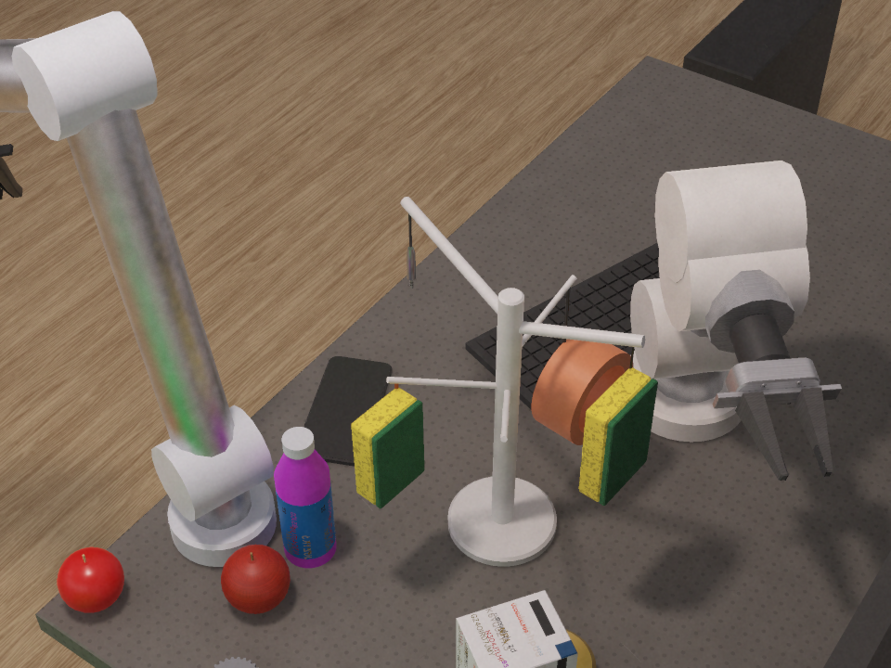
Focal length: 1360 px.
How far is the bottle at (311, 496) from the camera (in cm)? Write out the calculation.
Physical size ≈ 5.2 cm
Edges: (278, 500), (331, 494)
Apparent size = √((331 - 278)² + (500 - 494)²) = 53 px
Depth = focal length · physical size / apparent size = 1360 · 5.2 / 53 = 133.4 cm
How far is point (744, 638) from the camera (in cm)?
130.9
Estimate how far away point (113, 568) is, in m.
1.313
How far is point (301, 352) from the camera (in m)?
2.555
